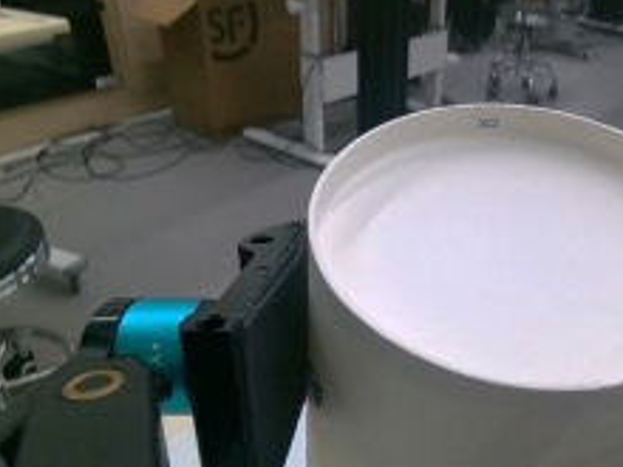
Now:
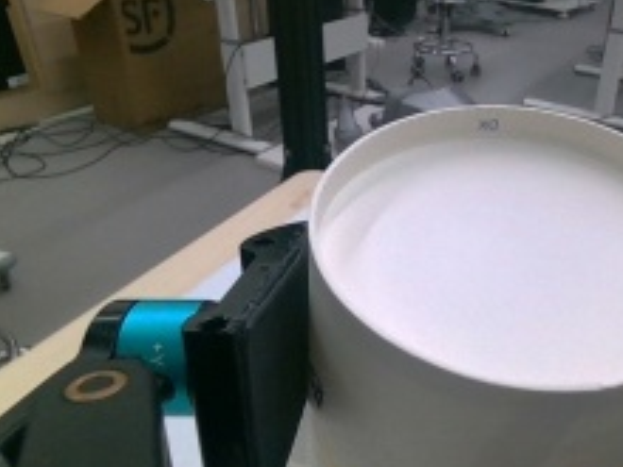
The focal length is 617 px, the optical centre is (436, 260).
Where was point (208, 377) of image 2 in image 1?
on the gripper
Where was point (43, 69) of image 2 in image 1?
[130, 71]
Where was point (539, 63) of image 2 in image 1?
[619, 89]
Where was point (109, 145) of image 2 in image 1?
[184, 150]
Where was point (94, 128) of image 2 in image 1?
[172, 132]
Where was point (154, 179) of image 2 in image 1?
[225, 188]
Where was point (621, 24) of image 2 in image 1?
out of view
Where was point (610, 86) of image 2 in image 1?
out of view
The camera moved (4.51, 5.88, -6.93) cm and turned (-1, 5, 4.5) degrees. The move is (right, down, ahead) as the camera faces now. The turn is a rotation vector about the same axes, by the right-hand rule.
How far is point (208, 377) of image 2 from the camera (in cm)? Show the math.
Match in image 1: it moves with the camera, so can't triangulate
Depth: about 7.4 cm
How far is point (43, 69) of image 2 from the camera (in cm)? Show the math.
Match in image 1: (130, 71)
Lens distortion: small
Corrected for the turn = (130, 71) rotated by (1, -5, -4.5) degrees = (42, 77)
Disparity in y = 77 - 69 = 8 px, too small to triangulate
Depth: about 238.0 cm
